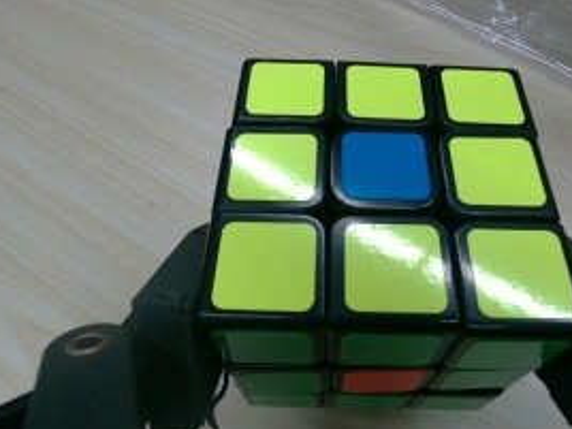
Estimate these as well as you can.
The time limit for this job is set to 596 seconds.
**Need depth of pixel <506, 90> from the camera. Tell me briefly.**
7.5cm.

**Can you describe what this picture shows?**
A black-framed puzzle cube with yellow squares around a blue centre on top sits between dark gripper parts above a pale wood-grain surface.

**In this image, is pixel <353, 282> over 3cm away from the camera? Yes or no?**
yes

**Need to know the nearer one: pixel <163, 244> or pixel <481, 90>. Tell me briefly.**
The nearer one is pixel <481, 90>.

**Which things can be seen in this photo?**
A puzzle cube, dark gripper parts, a pale wood-grain surface and some clear plastic.

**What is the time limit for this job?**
596 seconds

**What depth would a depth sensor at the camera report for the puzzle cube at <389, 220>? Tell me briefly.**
That's 6.3cm.

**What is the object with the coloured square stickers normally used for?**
It is a puzzle that people twist and turn to match up the colours.

